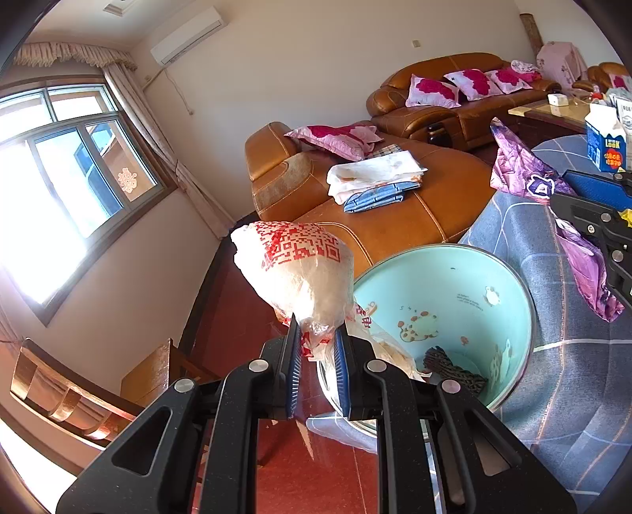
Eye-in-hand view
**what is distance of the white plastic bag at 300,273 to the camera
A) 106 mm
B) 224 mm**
A

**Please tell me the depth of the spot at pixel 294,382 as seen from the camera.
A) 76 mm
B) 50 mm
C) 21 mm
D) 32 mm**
A

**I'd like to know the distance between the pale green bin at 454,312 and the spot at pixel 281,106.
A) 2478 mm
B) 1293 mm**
A

